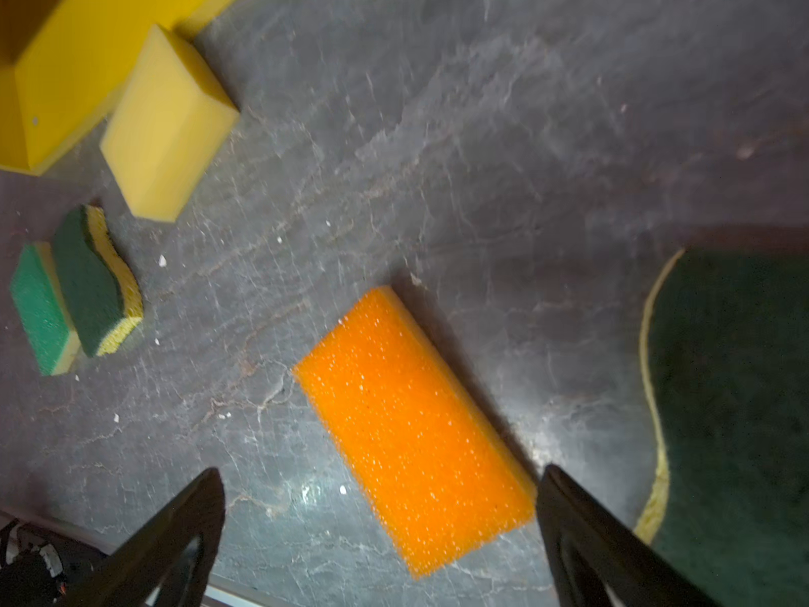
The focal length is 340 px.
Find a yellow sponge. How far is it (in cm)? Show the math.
Location: (175, 117)
Edges: (121, 192), (203, 59)
Apparent size = sqrt((203 - 121)**2 + (192 - 59)**2) = 156 px
True size ~ 10.2 cm
Depth = focal length * true size / apparent size = 340 * 10.2 / 156 = 22.2 cm
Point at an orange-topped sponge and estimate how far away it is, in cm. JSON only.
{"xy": [441, 477], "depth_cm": 15.2}
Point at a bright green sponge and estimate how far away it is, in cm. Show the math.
Location: (36, 294)
Edges: (23, 248), (63, 373)
Apparent size = sqrt((63 - 23)**2 + (373 - 248)**2) = 131 px
True size ~ 12.8 cm
Depth = focal length * true size / apparent size = 340 * 12.8 / 131 = 33.2 cm
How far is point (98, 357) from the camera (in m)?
0.33
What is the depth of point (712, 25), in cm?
12.0
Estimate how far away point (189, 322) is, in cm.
26.3
